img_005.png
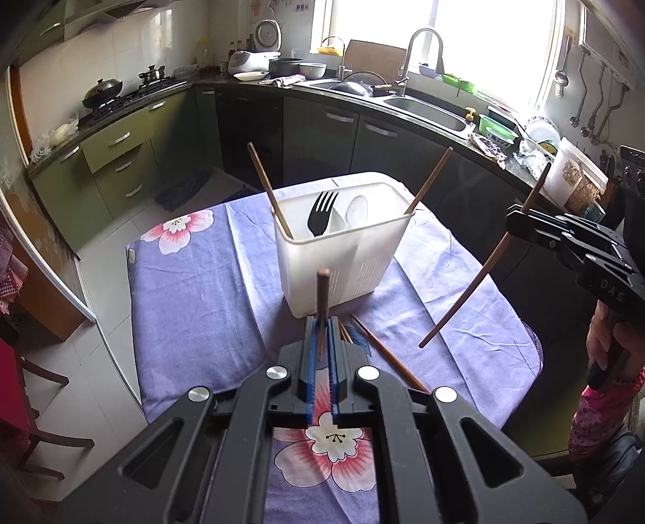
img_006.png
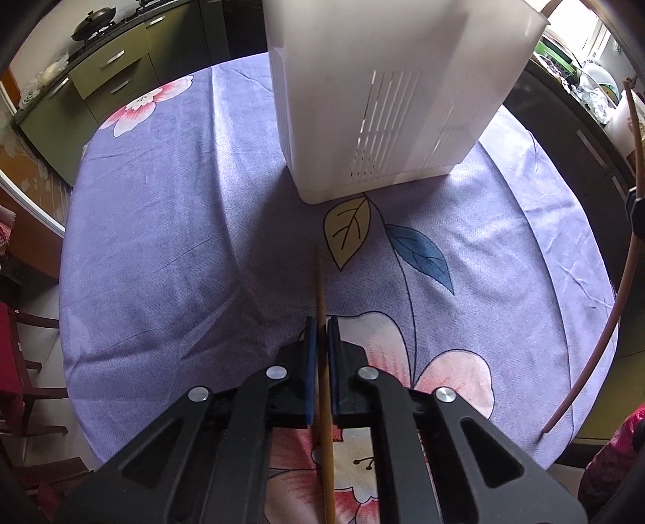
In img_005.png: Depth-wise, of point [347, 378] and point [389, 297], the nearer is point [347, 378].
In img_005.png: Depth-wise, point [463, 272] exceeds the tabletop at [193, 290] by 62 mm.
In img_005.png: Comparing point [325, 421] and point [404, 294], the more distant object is point [404, 294].
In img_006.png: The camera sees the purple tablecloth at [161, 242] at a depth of 147 mm.
